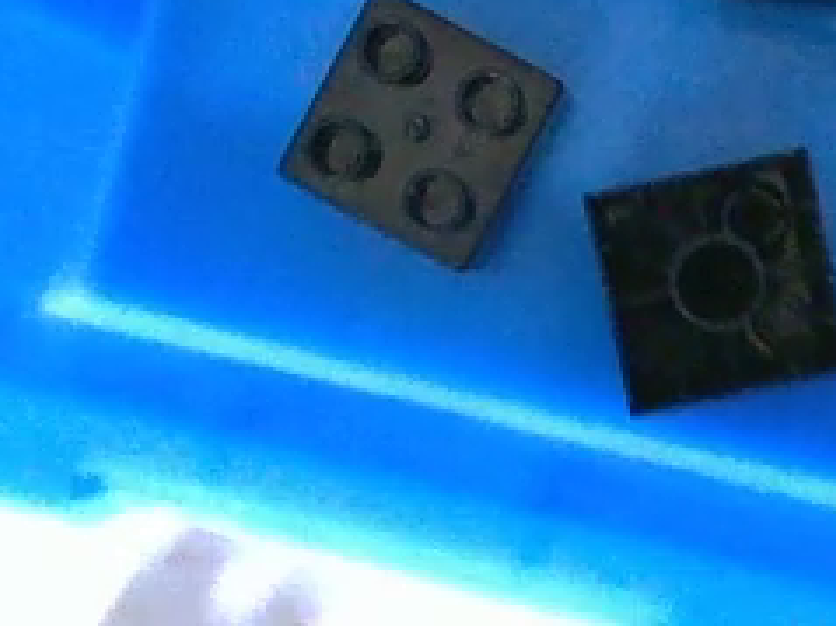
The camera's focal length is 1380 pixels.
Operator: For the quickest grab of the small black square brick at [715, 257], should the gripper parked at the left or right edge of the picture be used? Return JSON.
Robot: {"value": "right"}
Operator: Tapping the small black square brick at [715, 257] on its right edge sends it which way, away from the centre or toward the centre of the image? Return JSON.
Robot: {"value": "toward the centre"}
